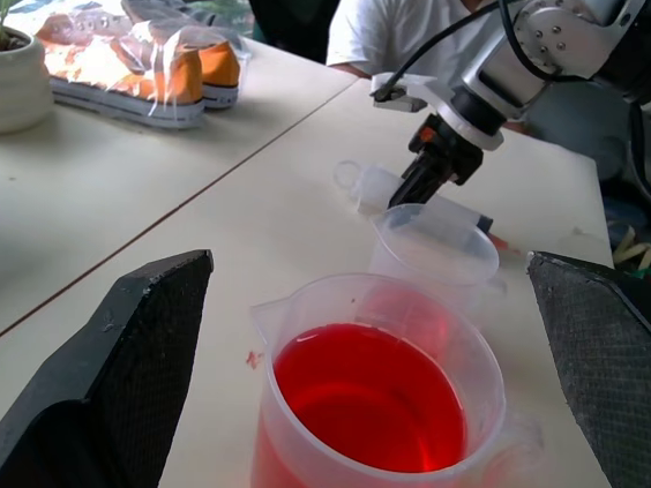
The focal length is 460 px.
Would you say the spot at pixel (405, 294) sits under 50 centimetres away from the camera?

yes

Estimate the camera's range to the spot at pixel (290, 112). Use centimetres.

The spot at pixel (290, 112) sits about 57.1 centimetres away.

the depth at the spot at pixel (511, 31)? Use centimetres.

About 30.8 centimetres.

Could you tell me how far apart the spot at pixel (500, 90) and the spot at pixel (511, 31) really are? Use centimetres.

Around 4.6 centimetres.

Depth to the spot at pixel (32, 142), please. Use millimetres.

The spot at pixel (32, 142) sits about 405 millimetres away.

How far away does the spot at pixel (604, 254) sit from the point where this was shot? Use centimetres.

Approximately 47.2 centimetres.

